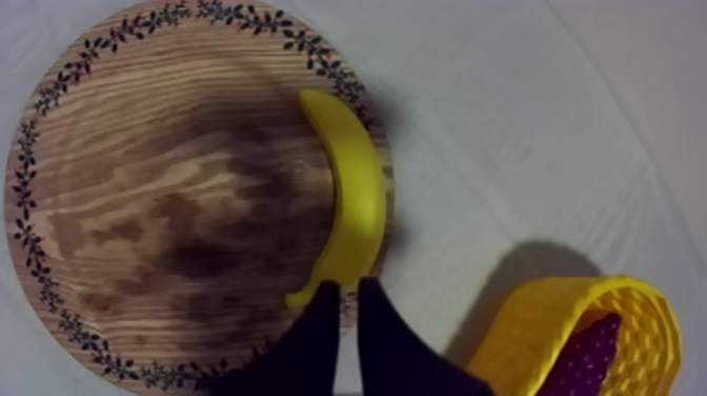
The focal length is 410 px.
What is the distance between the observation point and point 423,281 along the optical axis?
0.998 feet

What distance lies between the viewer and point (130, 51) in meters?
0.256

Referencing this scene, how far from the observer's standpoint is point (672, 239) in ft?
1.241

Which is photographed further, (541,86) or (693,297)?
(693,297)

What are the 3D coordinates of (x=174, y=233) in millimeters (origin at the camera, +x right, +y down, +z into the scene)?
(-134, 23, 264)

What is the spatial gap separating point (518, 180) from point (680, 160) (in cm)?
26.3

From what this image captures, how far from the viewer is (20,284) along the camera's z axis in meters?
0.225

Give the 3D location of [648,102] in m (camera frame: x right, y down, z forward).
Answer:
(0.323, -0.111, 0.376)

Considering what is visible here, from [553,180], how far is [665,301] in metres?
0.146

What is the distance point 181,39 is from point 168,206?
12.4 cm

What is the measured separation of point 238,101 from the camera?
277mm

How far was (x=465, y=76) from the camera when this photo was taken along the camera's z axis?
1.050ft

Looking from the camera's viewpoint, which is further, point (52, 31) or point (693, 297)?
point (693, 297)

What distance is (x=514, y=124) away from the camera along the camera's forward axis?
1.079 ft

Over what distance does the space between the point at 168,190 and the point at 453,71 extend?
0.781ft

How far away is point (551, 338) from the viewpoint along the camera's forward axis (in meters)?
0.214

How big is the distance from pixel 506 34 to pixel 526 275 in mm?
214

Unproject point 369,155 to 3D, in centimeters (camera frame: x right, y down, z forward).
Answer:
(0.3, -2.8, 25.9)

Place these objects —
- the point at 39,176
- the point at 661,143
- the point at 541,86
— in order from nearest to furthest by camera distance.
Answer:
the point at 39,176
the point at 541,86
the point at 661,143

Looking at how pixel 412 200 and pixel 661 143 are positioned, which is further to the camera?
pixel 661 143

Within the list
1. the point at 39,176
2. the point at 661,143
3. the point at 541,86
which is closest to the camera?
the point at 39,176

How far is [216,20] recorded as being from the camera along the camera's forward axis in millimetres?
270

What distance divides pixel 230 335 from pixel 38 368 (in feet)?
0.571
